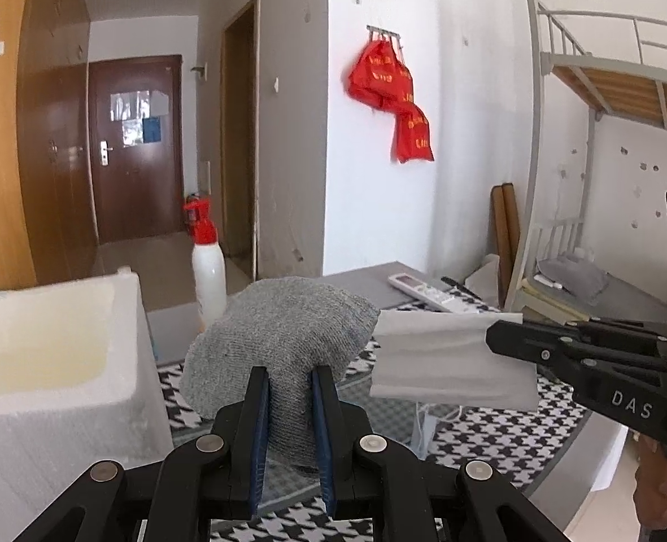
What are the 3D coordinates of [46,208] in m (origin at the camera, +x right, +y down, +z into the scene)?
(-1.385, -0.335, 1.254)

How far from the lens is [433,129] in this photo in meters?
1.732

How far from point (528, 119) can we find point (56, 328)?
9.748 feet

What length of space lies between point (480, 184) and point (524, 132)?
2.355ft

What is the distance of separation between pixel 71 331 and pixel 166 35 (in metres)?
3.979

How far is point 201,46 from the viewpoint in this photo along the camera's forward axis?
9.399 feet

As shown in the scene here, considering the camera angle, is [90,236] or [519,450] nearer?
[519,450]

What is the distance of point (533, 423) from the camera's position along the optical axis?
33.3cm

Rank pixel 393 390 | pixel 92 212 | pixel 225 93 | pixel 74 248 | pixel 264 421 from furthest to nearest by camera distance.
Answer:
pixel 92 212, pixel 225 93, pixel 74 248, pixel 393 390, pixel 264 421

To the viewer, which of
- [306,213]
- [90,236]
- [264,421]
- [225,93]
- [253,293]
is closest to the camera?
[264,421]

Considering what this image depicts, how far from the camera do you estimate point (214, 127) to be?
2.773m

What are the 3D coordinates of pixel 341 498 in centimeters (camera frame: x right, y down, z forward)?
(0.3, 4.6, 6.0)

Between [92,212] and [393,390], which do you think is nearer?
[393,390]

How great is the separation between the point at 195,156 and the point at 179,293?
1.966 meters

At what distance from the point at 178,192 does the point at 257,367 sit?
391.4cm

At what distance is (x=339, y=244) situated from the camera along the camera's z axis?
164.0cm

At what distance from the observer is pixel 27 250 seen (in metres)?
0.961

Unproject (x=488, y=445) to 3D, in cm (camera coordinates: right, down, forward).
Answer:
(16.9, 17.8, 30.7)

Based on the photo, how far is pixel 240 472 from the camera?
63 millimetres

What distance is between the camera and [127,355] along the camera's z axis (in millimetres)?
160

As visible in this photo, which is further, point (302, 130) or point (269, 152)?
point (269, 152)

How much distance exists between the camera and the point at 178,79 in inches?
121.20

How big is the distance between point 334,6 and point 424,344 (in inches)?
62.03
